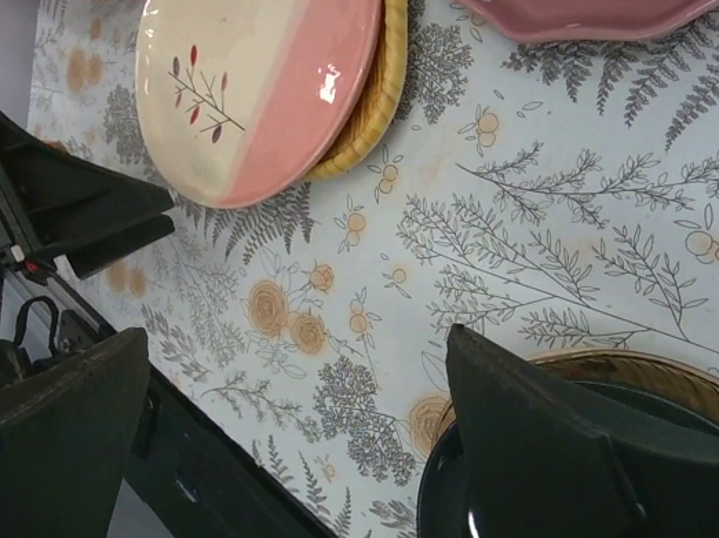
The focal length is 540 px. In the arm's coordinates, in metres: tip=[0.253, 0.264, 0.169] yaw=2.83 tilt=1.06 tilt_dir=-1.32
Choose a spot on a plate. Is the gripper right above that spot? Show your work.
Plate: at (256, 41)
Where the gripper would land: (520, 303)
Error right in the image ≈ -0.146 m
Error up in the image ≈ 0.151 m
Image right, in the arm's axes = (cos(yaw), sin(yaw)) = (cos(2.83), sin(2.83)) = (-0.952, 0.307)
Image up, in the arm's axes = (-sin(yaw), cos(yaw)) = (-0.307, -0.952)
Move = error right × image right + error up × image up = -0.146 × (-0.952, 0.307) + 0.151 × (-0.307, -0.952) = (0.093, -0.189) m
Goal = tip + move = (0.253, 0.264) + (0.093, -0.189) = (0.346, 0.075) m
Length of the move = √(0.093² + (-0.189)²) = 0.211 m
Lined up (within 0.02 m)? 0.211 ≥ 0.02, so no
